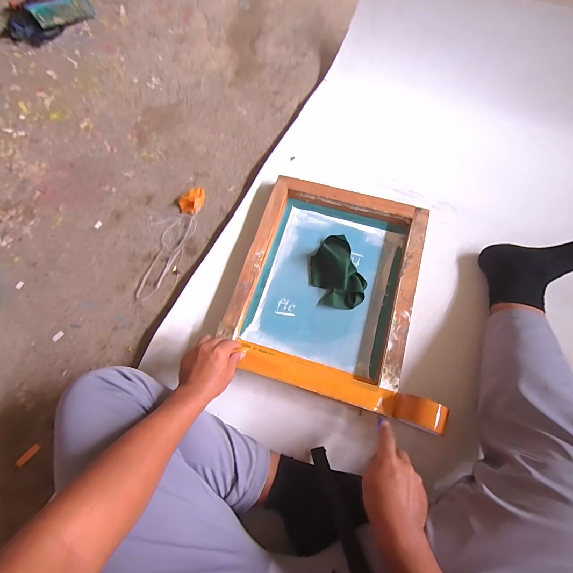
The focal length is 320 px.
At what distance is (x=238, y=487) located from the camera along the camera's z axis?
522 millimetres

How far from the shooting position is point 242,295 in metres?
0.679

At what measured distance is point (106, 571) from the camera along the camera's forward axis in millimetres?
406

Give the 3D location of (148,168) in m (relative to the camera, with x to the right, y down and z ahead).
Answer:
(-0.373, -0.318, 0.853)

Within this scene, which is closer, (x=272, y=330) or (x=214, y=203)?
(x=272, y=330)

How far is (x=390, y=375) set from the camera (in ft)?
1.996

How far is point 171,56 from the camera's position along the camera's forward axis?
0.984m

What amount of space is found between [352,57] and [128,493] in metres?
1.139

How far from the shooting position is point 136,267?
0.752 meters

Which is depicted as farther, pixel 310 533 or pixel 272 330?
pixel 272 330

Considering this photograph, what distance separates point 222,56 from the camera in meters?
0.988

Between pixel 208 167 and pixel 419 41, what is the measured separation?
69.4cm

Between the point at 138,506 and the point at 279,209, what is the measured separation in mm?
602

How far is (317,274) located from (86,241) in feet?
1.886

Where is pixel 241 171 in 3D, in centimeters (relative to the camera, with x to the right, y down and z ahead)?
(-12.2, -30.8, 84.7)

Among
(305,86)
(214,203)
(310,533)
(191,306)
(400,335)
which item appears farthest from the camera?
(305,86)

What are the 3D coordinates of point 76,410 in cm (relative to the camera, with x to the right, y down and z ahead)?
(-31.8, 18.8, 47.8)

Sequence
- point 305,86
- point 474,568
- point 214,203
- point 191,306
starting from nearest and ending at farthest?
point 474,568 → point 191,306 → point 214,203 → point 305,86

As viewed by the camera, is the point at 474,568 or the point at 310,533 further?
the point at 310,533

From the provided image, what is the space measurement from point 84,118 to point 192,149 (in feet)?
1.109

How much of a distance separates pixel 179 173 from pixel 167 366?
50.3 centimetres

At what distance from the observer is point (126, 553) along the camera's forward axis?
1.375 feet

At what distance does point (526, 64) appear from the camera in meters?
0.817
